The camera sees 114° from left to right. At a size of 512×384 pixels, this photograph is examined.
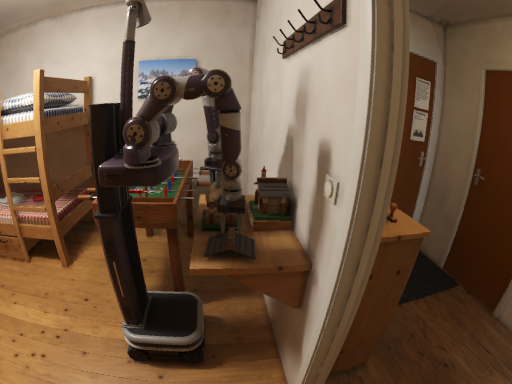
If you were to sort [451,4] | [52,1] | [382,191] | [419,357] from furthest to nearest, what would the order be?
1. [52,1]
2. [451,4]
3. [419,357]
4. [382,191]

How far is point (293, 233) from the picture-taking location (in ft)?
3.661

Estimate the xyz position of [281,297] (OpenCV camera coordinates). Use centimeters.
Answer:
(10.1, 41.8, 96.1)

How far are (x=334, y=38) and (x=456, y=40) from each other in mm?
2290

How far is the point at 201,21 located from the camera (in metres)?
2.173

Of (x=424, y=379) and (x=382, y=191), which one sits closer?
(x=382, y=191)

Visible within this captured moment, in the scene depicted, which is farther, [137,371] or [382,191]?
[137,371]

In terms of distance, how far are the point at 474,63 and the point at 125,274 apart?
3.106 m

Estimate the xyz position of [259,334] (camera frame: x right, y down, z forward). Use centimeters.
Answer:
(2.2, 90.2, 146.1)

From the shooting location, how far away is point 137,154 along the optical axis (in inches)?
29.33

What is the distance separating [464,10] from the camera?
4.316 ft

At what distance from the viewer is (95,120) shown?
0.803 metres

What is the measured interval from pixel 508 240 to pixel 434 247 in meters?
0.940

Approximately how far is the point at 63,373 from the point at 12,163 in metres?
2.815

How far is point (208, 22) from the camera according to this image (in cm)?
218.8

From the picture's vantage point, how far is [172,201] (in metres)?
1.458

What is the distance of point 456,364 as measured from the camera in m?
1.042

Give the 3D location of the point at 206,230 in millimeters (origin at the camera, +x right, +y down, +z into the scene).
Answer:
(-213, 165, 1085)

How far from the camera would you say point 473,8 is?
3.975ft

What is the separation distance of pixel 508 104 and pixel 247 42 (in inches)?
99.30

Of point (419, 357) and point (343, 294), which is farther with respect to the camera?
point (419, 357)

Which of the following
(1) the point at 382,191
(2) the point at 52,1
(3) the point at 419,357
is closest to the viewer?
(1) the point at 382,191

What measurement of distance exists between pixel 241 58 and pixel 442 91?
7.025 feet
